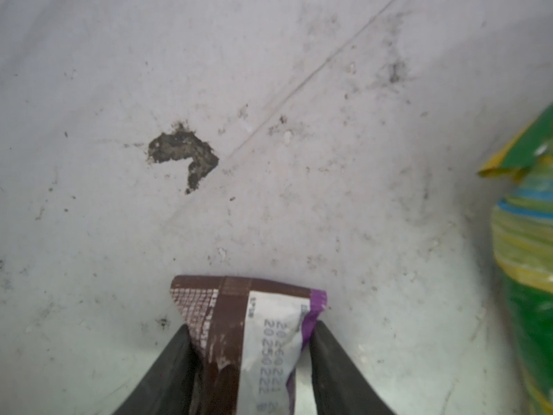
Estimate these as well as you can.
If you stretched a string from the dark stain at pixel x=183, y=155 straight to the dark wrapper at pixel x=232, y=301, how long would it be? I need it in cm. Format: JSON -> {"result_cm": 6.0}
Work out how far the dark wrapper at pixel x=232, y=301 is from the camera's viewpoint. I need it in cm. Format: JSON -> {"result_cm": 8.6}
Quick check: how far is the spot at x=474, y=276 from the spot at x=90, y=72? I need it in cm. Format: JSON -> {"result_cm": 17.8}
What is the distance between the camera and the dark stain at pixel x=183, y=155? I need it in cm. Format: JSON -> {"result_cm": 9.7}
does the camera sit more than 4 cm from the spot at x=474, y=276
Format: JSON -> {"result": true}
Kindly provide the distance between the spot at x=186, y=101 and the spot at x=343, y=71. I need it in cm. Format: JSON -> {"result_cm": 6.5}
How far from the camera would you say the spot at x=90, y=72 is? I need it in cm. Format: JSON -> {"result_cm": 9.6}
